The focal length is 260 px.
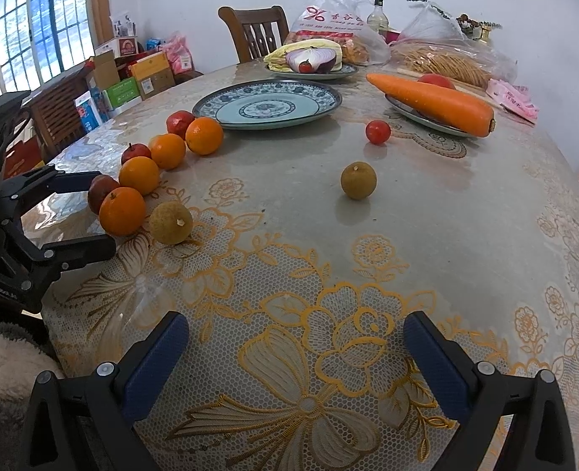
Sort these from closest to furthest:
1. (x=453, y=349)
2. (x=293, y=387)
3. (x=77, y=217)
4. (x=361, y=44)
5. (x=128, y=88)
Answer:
(x=453, y=349) < (x=293, y=387) < (x=77, y=217) < (x=361, y=44) < (x=128, y=88)

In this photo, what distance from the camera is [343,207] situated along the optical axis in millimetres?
170

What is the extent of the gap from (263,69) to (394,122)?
35.7cm

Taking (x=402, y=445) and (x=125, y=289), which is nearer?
(x=402, y=445)

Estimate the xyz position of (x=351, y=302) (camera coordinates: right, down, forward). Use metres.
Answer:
(0.031, 0.033, 0.123)

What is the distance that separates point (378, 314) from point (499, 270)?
9.7 cm

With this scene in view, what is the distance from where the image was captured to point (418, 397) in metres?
0.088

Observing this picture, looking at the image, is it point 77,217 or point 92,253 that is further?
point 77,217

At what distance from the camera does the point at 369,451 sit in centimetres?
7.4

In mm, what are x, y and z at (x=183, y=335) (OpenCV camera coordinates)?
(-48, 45, 104)

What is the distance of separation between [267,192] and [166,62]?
1893 mm

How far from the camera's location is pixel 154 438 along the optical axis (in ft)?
0.251

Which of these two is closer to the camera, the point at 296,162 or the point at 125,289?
the point at 125,289

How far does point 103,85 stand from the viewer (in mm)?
1146

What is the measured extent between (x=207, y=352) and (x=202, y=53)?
75.18 inches

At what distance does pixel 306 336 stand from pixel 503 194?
0.741 ft

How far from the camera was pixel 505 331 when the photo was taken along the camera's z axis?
0.100m

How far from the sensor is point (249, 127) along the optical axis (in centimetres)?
22.1

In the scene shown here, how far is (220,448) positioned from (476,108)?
334mm

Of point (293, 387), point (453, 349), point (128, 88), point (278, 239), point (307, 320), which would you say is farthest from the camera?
point (128, 88)

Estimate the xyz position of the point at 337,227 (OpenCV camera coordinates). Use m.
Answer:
(0.030, -0.005, 0.158)

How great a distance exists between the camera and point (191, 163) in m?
0.217

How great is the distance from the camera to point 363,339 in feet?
0.360
